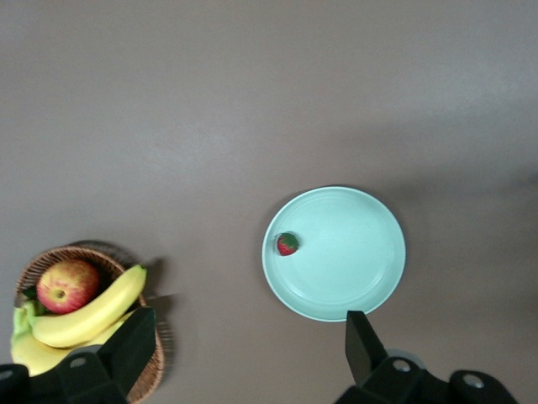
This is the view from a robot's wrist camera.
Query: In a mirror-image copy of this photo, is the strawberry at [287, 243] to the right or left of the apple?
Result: left
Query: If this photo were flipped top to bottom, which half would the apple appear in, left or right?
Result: left
